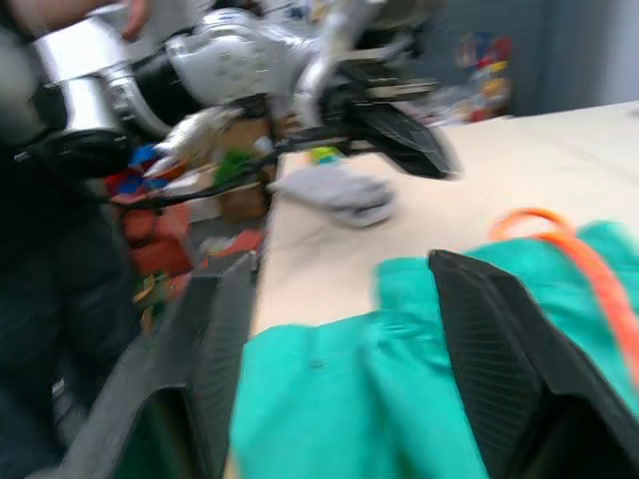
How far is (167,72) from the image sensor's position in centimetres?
29.4

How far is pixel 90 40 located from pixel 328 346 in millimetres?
283

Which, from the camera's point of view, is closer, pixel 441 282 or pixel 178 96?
pixel 441 282

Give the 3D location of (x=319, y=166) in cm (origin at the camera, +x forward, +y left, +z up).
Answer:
(55.8, 0.1, 9.8)

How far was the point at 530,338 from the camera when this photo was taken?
0.06 m

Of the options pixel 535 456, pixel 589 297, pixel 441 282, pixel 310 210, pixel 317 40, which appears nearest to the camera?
pixel 535 456

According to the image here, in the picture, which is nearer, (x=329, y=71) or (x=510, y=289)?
(x=510, y=289)

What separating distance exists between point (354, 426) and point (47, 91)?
1.000ft

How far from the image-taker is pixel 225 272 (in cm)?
7.8

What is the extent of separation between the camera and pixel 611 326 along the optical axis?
18.4cm

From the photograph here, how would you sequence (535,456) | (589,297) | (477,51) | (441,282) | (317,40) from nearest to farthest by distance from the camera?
(535,456) → (441,282) → (589,297) → (317,40) → (477,51)

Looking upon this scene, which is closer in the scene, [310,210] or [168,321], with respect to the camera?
[168,321]

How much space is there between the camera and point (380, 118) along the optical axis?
0.25 m

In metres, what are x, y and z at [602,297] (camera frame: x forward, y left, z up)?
(0.195, -0.142, -0.031)

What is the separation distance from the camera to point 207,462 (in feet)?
0.21

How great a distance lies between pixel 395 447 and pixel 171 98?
281mm

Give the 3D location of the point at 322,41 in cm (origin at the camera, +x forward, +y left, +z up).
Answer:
(25.2, -0.2, 12.5)

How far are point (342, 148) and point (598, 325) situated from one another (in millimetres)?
184

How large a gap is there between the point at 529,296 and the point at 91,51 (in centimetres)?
33.8

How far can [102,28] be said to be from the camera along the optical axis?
0.30m

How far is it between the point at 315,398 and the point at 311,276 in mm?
154

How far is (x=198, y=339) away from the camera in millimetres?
62

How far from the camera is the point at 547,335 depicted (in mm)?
64
